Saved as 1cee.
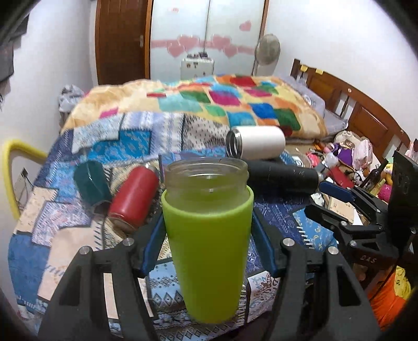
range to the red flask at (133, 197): 227 mm
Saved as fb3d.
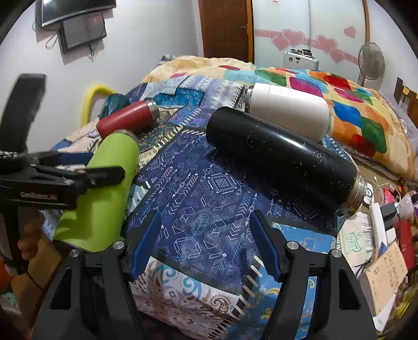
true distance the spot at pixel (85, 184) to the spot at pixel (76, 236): 42 mm
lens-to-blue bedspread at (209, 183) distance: 196 mm
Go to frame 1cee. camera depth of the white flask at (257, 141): 347 mm
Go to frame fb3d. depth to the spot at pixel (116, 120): 253 mm
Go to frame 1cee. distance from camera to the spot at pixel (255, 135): 348 mm
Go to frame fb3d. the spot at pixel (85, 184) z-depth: 100 mm
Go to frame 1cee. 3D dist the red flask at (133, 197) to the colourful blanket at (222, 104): 651 mm
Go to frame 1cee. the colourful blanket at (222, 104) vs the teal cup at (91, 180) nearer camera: the teal cup
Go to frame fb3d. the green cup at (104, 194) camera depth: 128 mm
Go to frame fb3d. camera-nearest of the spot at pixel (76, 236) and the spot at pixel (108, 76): the spot at pixel (76, 236)
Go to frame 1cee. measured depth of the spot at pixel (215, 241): 82 mm
